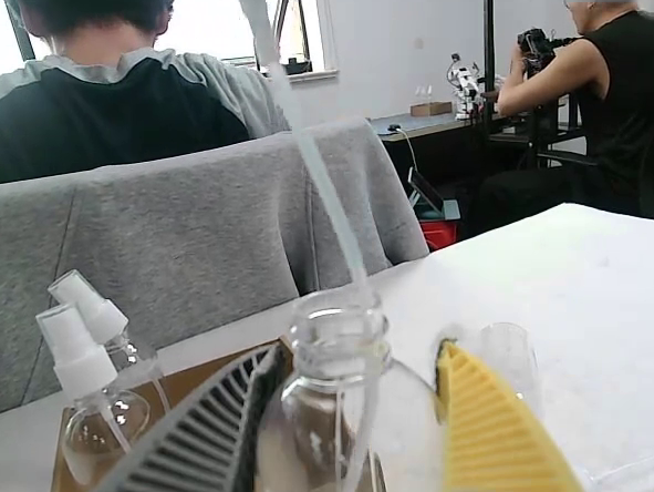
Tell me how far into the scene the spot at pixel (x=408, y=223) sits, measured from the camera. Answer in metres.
about 0.618 metres
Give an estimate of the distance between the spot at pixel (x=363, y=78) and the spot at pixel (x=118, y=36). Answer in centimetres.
about 253.8 centimetres
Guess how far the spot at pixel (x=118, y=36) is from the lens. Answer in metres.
about 0.640 metres
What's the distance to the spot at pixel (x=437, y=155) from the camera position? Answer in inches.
about 99.9 inches
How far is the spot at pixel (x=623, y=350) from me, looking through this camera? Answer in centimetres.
about 38.5 centimetres
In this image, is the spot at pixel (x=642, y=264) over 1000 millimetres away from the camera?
no
